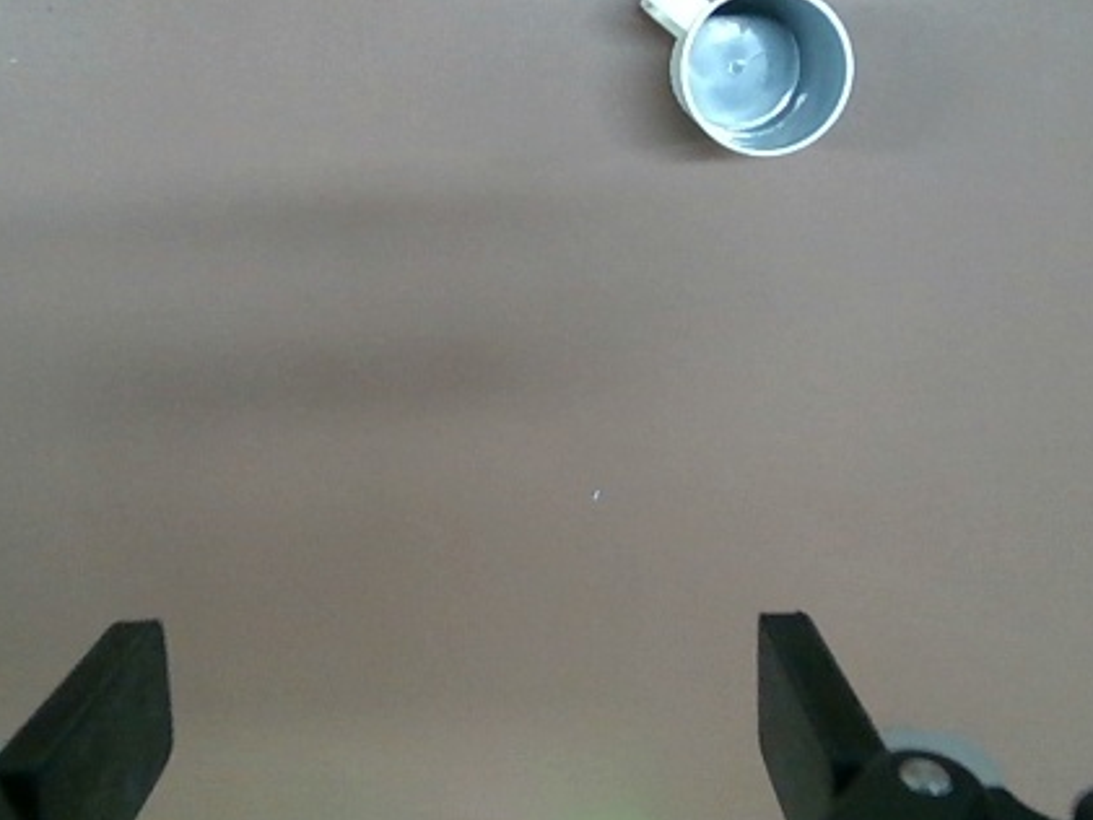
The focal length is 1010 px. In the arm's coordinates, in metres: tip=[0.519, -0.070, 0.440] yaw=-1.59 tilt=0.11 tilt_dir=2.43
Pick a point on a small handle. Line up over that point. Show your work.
Small handle: pixel (673, 1)
Where the gripper would land: (558, 221)
Gap right in the picture ~ 0.064 m
Gap up in the picture ~ 0.124 m
Picture right, in the arm's axes = (cos(yaw), sin(yaw)) = (cos(-1.59), sin(-1.59)) = (-0.019, -1.000)
Picture up, in the arm's axes = (-sin(yaw), cos(yaw)) = (1.000, -0.019)
Move = gap right * picture right + gap up * picture up = 0.064 * (-0.019, -1.000) + 0.124 * (1.000, -0.019) = (0.123, -0.066) m
Goal = tip + move = (0.519, -0.070) + (0.123, -0.066) = (0.642, -0.136) m
Length of the move = sqrt(0.123**2 + (-0.066)**2) = 0.140 m
Lined up before moving (within 0.02 m)? 0.140 >= 0.02, so no
